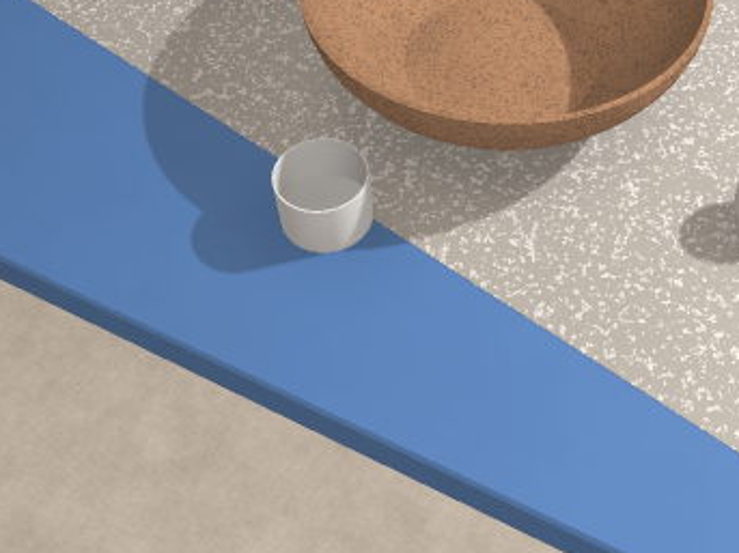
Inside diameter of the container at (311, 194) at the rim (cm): 4.9 cm
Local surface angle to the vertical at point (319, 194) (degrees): 90 degrees
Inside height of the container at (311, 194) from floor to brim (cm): 2.9 cm
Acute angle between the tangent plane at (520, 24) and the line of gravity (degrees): 90 degrees
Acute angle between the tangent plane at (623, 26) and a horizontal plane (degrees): 36 degrees
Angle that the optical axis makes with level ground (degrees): 56 degrees
